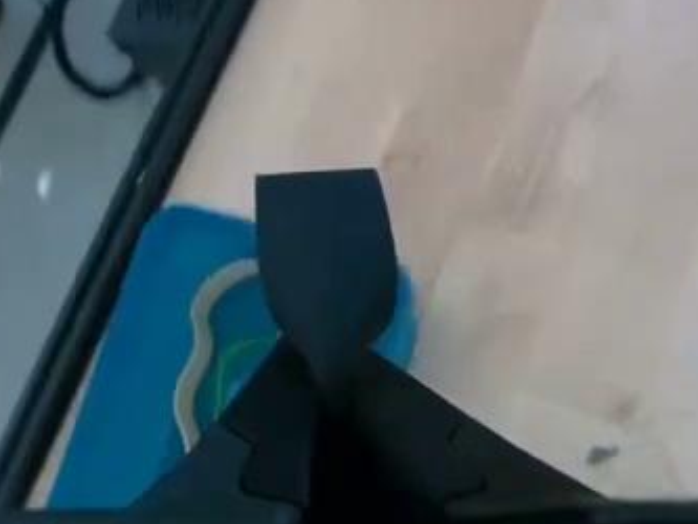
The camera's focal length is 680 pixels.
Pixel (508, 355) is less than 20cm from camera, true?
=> no
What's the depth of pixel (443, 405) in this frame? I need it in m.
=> I'd say 0.082m.
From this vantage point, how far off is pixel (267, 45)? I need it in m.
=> I'd say 0.384m.
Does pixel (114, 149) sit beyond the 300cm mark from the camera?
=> no
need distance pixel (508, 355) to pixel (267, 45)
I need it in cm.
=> I'd say 21.5cm.
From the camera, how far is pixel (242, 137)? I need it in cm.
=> Depth: 37.3cm.
